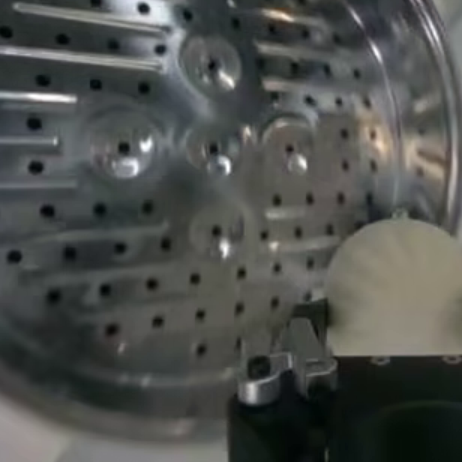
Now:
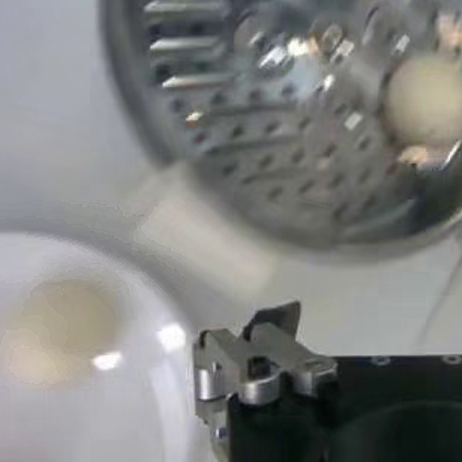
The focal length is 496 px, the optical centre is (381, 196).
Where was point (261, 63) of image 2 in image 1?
[116, 172]
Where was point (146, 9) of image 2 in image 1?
out of view
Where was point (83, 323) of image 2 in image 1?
out of view
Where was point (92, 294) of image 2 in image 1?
out of view
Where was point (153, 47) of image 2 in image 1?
out of view
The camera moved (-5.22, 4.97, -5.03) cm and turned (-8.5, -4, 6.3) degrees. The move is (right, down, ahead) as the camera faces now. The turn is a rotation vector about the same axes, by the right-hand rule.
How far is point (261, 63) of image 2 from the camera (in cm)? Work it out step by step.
Match in image 1: (116, 172)
Lens distortion: small
With the camera's turn undone = (116, 172) rotated by (8.5, 4, -6.3) degrees = (151, 126)
Parallax in x = 151 − 261 = -110 px
Pixels from centre = 151 − 381 = -230 px
Depth = (focal length × move right − pixels from centre × move ahead) ÷ parallax = (496 × (-5.22) − (-230) × (-5.03)) ÷ (-110) = (-2589.12 − 1156.9) ÷ (-110) = -3746.02 ÷ (-110) = 34.1 cm
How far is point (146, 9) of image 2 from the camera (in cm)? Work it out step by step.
Match in image 1: out of view, so can't triangulate
Depth ≈ 29.4 cm
